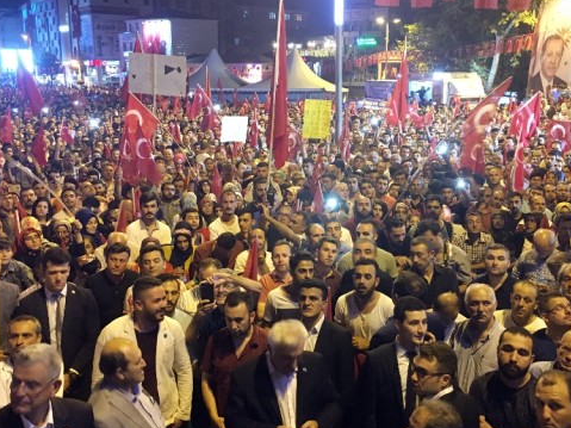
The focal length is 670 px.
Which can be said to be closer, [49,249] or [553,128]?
[49,249]

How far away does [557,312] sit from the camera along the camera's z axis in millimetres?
4710

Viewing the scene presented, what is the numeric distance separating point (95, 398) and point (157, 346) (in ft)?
3.12

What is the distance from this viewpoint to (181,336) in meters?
4.68

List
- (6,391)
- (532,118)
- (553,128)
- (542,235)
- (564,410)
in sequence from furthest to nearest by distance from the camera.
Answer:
(553,128)
(532,118)
(542,235)
(6,391)
(564,410)

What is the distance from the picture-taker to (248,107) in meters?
25.6

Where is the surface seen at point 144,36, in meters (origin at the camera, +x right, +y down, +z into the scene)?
(-16.35, -20.67, 78.07)

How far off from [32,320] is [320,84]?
82.9 ft

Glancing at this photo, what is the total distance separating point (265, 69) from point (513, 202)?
5344 centimetres

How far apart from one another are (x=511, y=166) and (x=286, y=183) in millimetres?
4865

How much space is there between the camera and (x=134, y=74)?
1176 centimetres

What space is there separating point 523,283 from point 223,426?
2.37m

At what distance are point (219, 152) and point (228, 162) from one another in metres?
2.48

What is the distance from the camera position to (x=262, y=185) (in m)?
9.69

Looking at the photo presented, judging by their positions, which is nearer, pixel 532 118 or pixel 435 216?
pixel 435 216

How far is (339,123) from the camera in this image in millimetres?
15015

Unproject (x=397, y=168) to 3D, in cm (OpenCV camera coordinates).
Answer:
(211, -86, 1264)

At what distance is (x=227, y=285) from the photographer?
17.2 feet

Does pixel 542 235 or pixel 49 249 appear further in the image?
pixel 542 235

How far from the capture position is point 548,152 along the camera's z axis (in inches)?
600

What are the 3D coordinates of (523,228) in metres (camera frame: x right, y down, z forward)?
(2.85, 0.17, 8.01)

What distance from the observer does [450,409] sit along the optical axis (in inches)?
120

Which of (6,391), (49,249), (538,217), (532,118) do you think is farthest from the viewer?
(532,118)
